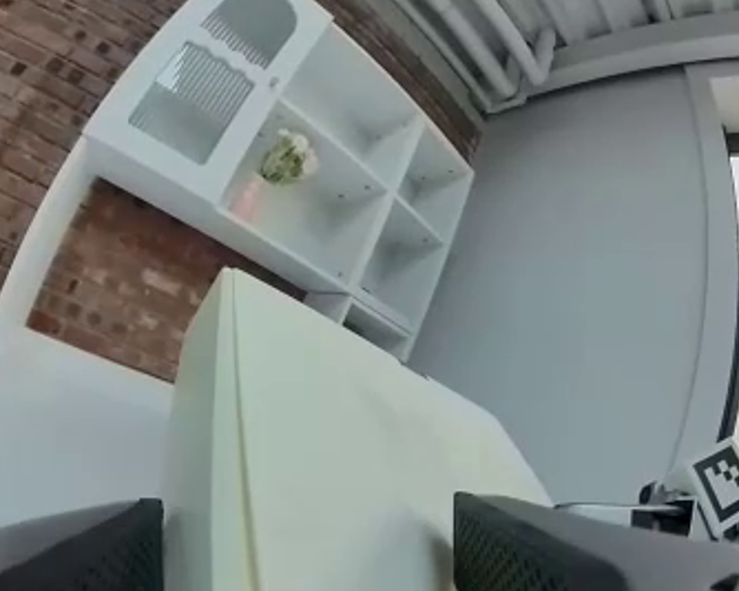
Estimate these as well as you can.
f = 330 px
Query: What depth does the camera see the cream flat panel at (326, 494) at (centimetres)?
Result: 8.0
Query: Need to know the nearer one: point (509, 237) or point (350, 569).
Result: point (350, 569)
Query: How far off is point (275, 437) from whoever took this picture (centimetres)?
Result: 8.4
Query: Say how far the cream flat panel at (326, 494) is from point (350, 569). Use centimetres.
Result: 2.1
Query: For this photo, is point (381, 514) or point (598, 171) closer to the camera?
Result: point (381, 514)
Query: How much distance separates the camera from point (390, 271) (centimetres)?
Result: 125.2
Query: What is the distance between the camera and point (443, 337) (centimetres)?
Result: 133.2
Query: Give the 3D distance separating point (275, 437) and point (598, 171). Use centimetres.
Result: 153.3
